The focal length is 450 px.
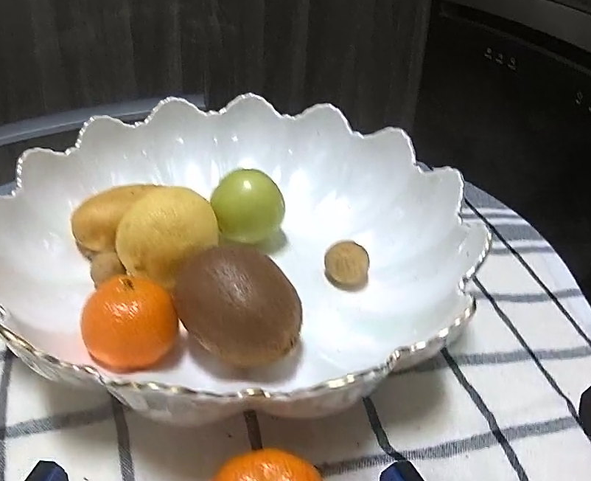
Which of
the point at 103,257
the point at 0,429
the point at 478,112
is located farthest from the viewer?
the point at 478,112

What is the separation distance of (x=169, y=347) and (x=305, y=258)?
0.382 ft

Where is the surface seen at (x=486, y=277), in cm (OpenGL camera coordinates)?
(14.0, -2.1, -31.1)

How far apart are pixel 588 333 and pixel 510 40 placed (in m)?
0.49

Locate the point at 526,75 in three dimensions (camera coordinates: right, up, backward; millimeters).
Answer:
(336, 253, -568)

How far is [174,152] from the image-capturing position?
0.34 metres

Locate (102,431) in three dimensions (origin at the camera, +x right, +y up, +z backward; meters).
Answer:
(-0.088, -0.085, -0.180)

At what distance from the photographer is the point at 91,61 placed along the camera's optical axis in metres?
0.66

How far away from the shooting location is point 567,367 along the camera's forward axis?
24.6 centimetres

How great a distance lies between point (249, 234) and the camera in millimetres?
273

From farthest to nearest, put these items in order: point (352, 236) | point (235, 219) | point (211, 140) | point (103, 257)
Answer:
point (211, 140) → point (352, 236) → point (235, 219) → point (103, 257)

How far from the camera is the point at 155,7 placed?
64.6 centimetres

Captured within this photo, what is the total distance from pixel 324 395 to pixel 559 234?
0.56m

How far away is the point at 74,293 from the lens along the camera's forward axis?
238 millimetres

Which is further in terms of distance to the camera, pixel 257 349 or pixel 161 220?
pixel 161 220

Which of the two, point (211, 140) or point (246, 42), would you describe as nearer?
point (211, 140)

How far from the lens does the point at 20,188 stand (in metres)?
0.25

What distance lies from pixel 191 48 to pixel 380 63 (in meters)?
0.35

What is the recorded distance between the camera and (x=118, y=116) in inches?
28.35

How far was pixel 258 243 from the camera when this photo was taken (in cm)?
29.6

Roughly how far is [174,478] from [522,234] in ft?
1.13

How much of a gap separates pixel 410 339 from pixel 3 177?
0.78m

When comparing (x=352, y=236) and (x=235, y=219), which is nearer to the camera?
(x=235, y=219)
